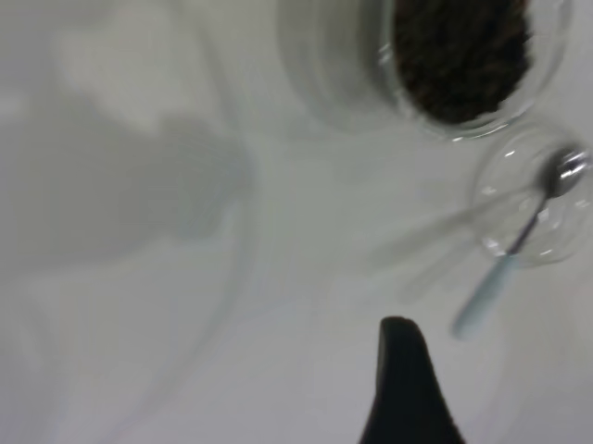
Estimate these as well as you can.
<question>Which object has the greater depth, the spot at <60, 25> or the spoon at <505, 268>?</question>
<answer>spoon at <505, 268></answer>
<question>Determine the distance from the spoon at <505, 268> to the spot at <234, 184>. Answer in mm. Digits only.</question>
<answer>190</answer>
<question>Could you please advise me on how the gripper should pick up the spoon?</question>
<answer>Please grasp it gently by its pale handle and lift it slowly, so that the clear dish beneath it isn't knocked.</answer>
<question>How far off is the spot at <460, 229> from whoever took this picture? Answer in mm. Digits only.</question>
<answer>341</answer>
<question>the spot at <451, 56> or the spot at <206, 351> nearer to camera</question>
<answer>spot at <451, 56></answer>
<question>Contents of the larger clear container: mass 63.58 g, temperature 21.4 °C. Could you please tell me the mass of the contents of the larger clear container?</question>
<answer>The contents of the larger clear container have a mass of 63.58 g.</answer>
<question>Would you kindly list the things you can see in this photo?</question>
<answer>I can see a clear container of dark, crumbly material, a small clear dish, a spoon and a black gripper finger on a pale surface.</answer>
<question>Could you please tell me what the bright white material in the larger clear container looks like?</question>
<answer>The material in that container is actually dark brown or black rather than bright white, and it looks crumbly.</answer>
